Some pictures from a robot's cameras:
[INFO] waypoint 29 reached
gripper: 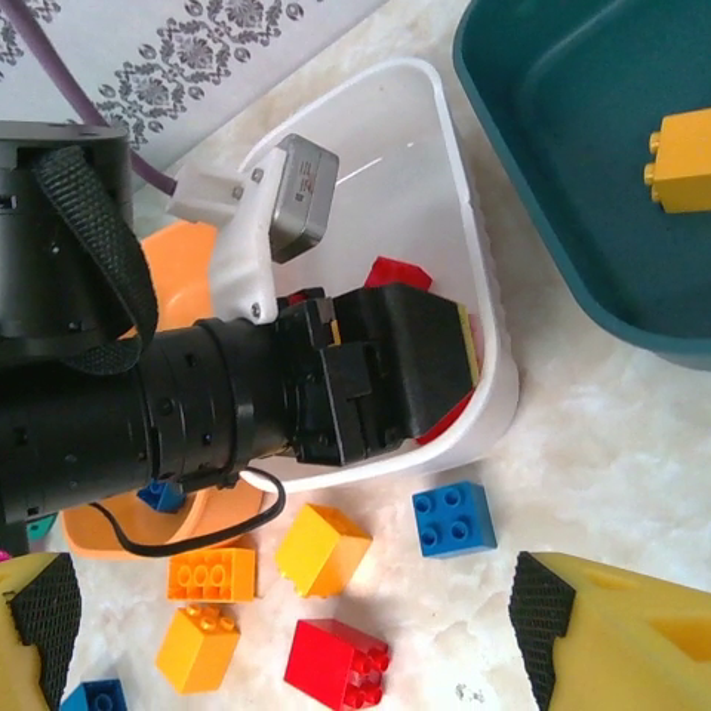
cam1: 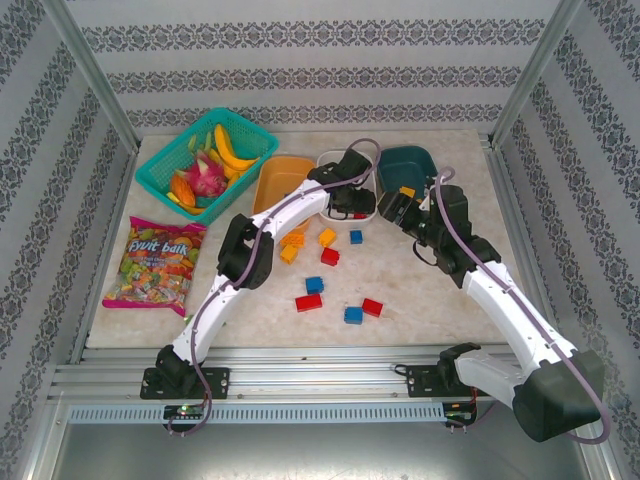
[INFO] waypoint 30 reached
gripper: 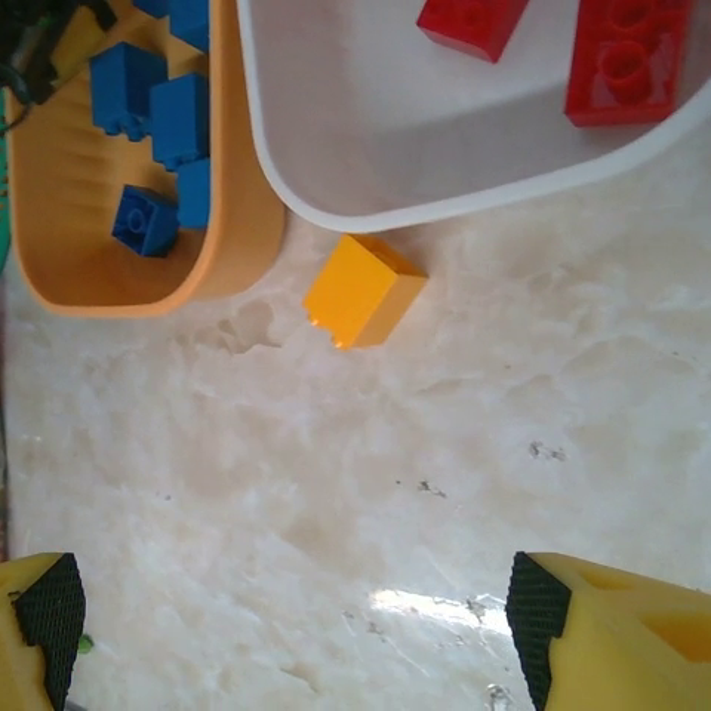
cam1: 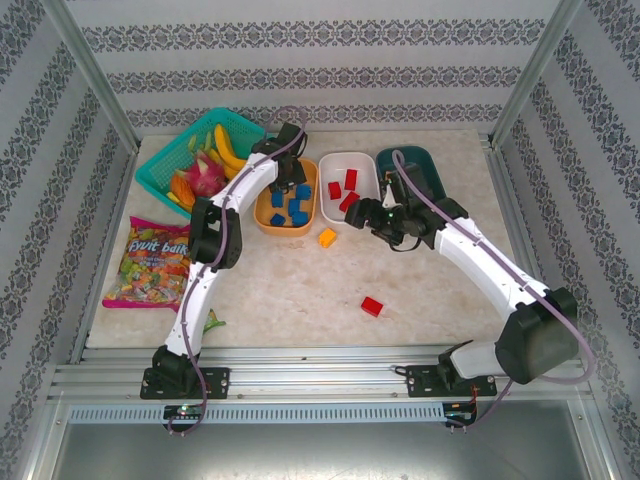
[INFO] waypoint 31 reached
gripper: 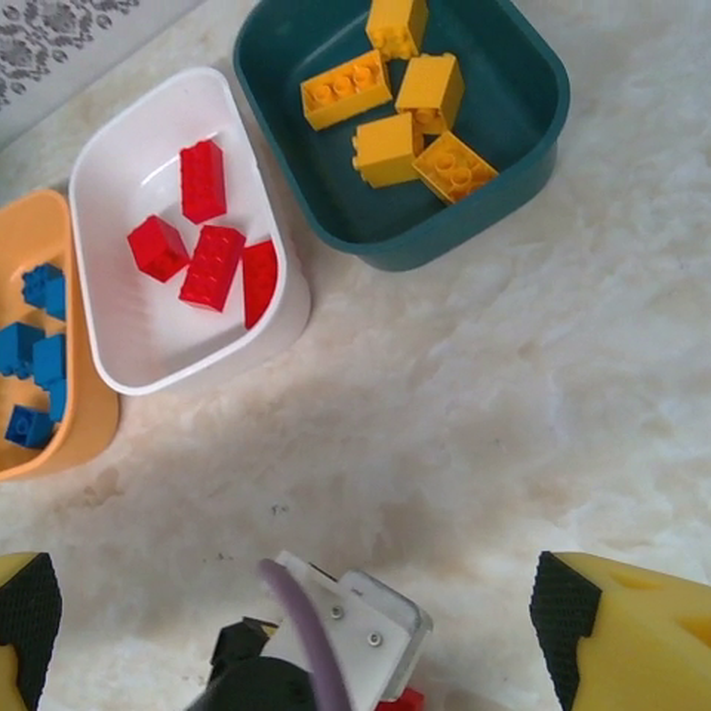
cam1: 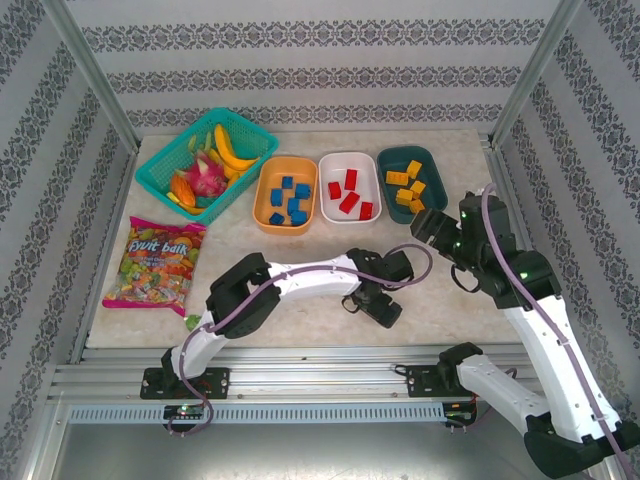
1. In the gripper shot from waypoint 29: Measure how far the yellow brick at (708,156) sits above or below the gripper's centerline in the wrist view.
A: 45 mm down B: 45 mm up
B
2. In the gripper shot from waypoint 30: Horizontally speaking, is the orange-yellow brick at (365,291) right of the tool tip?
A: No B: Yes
B
